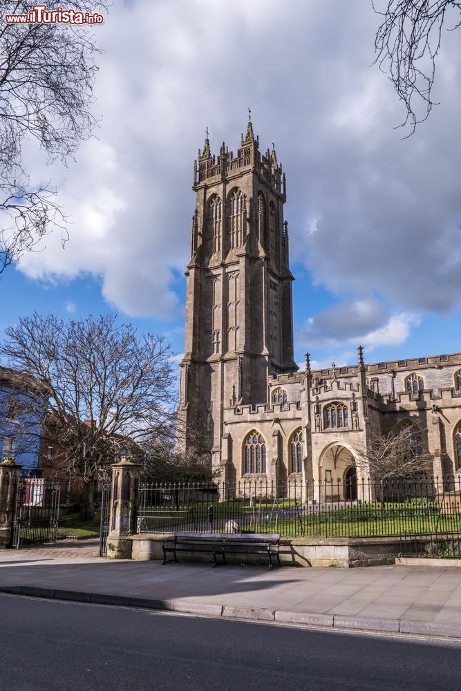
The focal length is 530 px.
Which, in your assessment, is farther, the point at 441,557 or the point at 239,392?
the point at 239,392

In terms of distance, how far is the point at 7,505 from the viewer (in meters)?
17.7

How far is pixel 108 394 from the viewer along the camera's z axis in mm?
23359

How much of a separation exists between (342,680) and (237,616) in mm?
3515

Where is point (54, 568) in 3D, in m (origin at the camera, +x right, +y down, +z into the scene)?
(-4.36, 5.51, 13.02)

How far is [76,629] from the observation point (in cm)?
688

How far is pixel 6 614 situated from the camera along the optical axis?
7883 millimetres

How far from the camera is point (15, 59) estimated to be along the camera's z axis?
8.33m

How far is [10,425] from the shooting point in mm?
26297

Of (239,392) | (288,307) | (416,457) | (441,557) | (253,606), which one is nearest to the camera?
(253,606)

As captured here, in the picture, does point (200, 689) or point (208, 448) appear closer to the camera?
point (200, 689)

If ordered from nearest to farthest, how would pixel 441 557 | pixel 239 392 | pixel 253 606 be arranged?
pixel 253 606, pixel 441 557, pixel 239 392

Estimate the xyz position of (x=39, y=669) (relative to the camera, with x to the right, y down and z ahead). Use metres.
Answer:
(-1.88, 3.20, 5.19)

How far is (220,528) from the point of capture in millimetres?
17141

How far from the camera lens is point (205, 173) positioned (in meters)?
64.4

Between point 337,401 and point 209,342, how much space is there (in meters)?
23.6

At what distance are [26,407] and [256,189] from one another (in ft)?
149

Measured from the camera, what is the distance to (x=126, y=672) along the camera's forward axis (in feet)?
16.8

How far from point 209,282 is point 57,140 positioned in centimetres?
5059

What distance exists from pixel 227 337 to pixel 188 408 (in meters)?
8.90

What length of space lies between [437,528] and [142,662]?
11115 millimetres

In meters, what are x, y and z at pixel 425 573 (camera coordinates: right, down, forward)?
(4.01, 4.69, 10.84)

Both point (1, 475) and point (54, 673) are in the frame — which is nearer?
point (54, 673)
